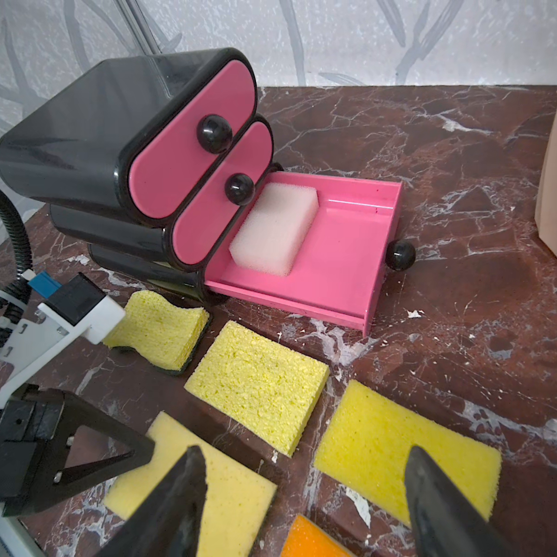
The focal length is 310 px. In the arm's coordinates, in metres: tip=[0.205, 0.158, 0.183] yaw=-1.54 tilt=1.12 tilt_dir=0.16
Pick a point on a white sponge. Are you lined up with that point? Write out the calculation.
White sponge: at (277, 229)
Spot straight below the gripper: (362, 503)
Error right in the picture: about -0.069 m
Error up in the picture: about 0.245 m
Picture right, in the arm's axes = (cos(yaw), sin(yaw)) = (cos(-1.54), sin(-1.54)) = (0.031, -1.000)
Picture up, in the arm's axes = (-sin(yaw), cos(yaw)) = (1.000, 0.031)
Move = error right * picture right + error up * picture up = -0.069 * (0.031, -1.000) + 0.245 * (1.000, 0.031) = (0.243, 0.077) m
New position = tip + move = (0.205, 0.158) + (0.243, 0.077) = (0.448, 0.235) m
Distance to move = sqrt(0.243^2 + 0.077^2) = 0.255 m
Lined up (within 0.02 m)? 0.255 >= 0.02, so no
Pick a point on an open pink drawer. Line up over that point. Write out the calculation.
Open pink drawer: at (341, 260)
Spot straight below the gripper: (362, 503)
Error right in the picture: about -0.001 m
Error up in the picture: about 0.214 m
Picture right, in the arm's axes = (cos(yaw), sin(yaw)) = (cos(-1.54), sin(-1.54)) = (0.031, -1.000)
Picture up, in the arm's axes = (-sin(yaw), cos(yaw)) = (1.000, 0.031)
Move = error right * picture right + error up * picture up = -0.001 * (0.031, -1.000) + 0.214 * (1.000, 0.031) = (0.214, 0.008) m
New position = tip + move = (0.205, 0.158) + (0.214, 0.008) = (0.419, 0.166) m
Distance to move = sqrt(0.214^2 + 0.008^2) = 0.214 m
Lined up before moving (within 0.02 m)? 0.214 >= 0.02, so no
